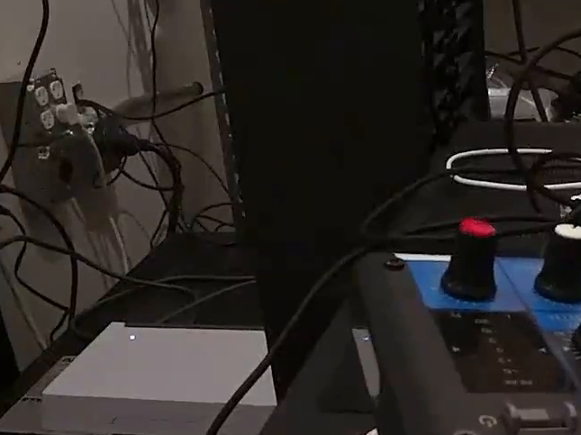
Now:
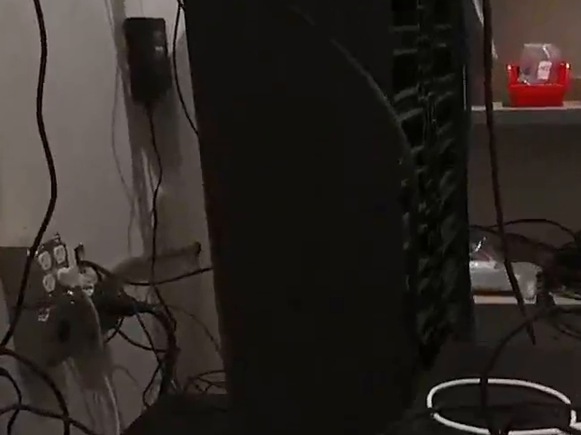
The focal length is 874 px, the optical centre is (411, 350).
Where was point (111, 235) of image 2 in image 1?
[109, 73]
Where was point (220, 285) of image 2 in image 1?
[222, 57]
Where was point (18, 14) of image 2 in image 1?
out of view
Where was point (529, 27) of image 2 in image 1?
out of view
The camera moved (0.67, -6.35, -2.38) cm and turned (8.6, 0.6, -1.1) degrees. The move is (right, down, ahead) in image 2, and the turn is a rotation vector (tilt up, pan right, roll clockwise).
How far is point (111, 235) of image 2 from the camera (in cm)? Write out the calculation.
In image 1: (109, 73)
Lens distortion: too large to triangulate
Depth ≈ 177.1 cm
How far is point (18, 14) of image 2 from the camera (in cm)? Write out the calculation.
In image 1: out of view, so can't triangulate
Depth ≈ 143.1 cm
